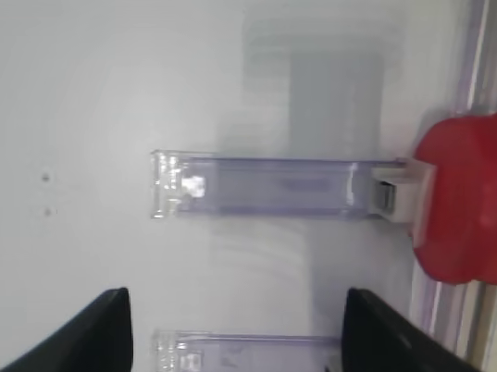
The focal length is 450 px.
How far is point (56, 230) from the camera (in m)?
0.271
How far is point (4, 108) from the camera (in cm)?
25.5
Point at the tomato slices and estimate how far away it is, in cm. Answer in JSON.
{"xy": [479, 198], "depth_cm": 18.6}
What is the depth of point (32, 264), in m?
0.276
